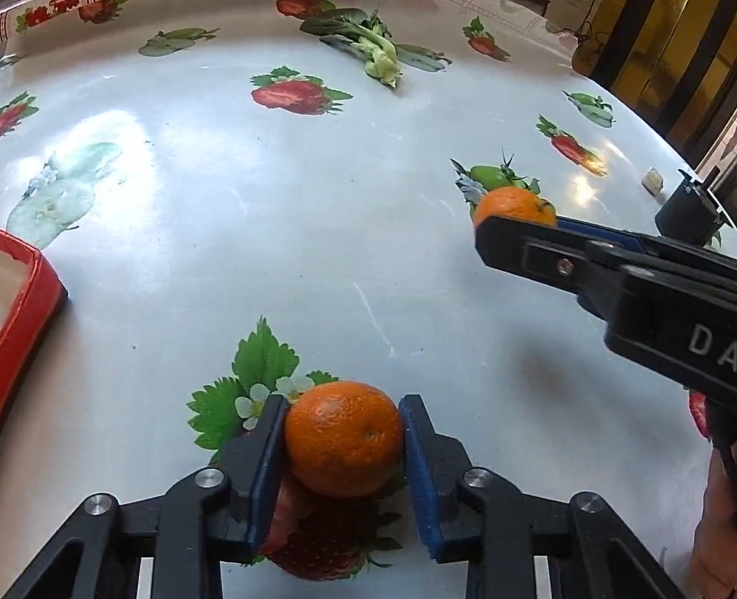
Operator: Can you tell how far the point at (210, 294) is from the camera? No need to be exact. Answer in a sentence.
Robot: That's 145 millimetres.
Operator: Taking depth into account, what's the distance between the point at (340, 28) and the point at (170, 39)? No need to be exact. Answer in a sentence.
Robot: They're about 187 millimetres apart.
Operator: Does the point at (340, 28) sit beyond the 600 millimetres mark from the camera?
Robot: No.
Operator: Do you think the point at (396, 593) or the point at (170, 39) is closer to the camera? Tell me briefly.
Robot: Should be the point at (396, 593).
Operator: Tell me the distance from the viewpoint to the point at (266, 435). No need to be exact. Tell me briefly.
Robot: Depth: 95 millimetres.
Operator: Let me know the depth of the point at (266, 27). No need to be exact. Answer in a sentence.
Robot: The depth is 346 millimetres.
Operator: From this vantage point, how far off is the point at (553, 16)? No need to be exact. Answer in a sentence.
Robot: I'd estimate 963 millimetres.
